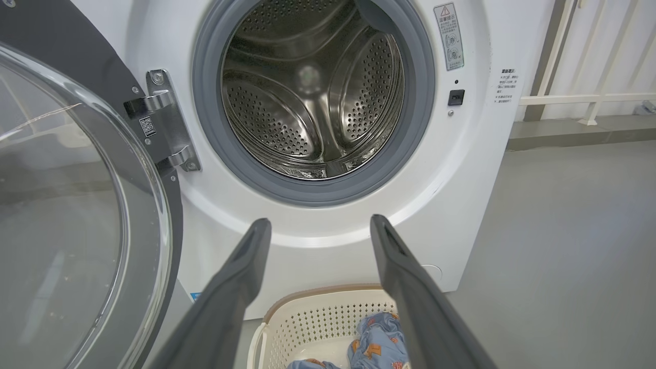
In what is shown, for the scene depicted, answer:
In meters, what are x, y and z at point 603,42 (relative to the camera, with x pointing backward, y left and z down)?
(-1.121, -1.322, -0.663)

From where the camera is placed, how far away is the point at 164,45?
276 millimetres

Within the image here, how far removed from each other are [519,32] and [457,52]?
0.07m

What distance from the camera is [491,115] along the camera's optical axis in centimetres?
35.1

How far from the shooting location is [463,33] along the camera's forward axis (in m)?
0.31

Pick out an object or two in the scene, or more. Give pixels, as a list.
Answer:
- door (77,205)

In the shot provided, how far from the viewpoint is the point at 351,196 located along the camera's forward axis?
16.55 inches

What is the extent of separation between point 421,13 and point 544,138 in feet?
4.50

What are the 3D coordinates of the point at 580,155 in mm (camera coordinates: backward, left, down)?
(-1150, -1192, -117)

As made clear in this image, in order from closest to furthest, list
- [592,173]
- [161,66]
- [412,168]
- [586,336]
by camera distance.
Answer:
[161,66] → [412,168] → [586,336] → [592,173]

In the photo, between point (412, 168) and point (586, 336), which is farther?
point (586, 336)

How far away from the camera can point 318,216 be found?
431mm

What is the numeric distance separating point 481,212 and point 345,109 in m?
0.38

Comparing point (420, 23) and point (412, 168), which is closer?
point (420, 23)

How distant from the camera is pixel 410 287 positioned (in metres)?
0.07

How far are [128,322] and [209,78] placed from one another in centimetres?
25.9

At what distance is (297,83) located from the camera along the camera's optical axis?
23.98 inches

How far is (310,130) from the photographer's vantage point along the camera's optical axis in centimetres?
66.2
